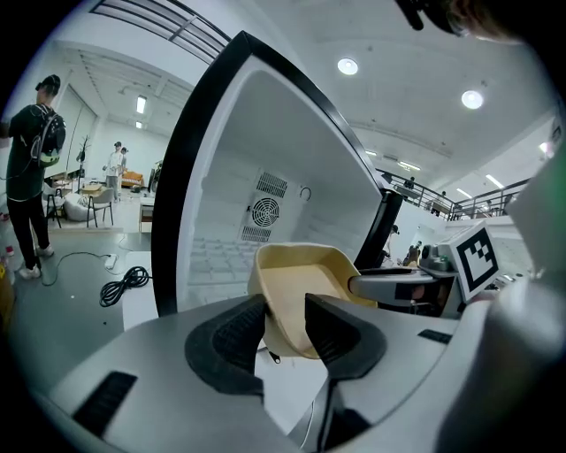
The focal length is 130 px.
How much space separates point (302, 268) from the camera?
0.181m

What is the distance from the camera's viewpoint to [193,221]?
0.096m

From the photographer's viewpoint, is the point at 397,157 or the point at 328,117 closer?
the point at 328,117

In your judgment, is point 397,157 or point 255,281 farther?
point 397,157

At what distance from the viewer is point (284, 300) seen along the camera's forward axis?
0.138m

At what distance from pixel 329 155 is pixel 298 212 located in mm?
246

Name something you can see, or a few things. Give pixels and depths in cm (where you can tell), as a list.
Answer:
- container (301, 278): 16.6 cm
- person (31, 191)

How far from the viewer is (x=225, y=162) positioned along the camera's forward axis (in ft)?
0.842

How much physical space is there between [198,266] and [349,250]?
1.158 feet

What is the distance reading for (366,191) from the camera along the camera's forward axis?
29.8 centimetres

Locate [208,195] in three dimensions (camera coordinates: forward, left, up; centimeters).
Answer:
(26.2, 16.9, 7.2)

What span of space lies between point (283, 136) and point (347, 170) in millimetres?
134

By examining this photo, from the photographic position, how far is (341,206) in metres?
0.377

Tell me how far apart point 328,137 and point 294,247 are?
0.488 ft

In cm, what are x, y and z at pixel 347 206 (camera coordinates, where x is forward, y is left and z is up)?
(36.4, -17.7, 6.5)

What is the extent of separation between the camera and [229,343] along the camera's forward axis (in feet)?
0.202

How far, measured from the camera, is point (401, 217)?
10.490ft

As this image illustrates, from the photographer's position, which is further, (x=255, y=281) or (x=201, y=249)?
(x=201, y=249)
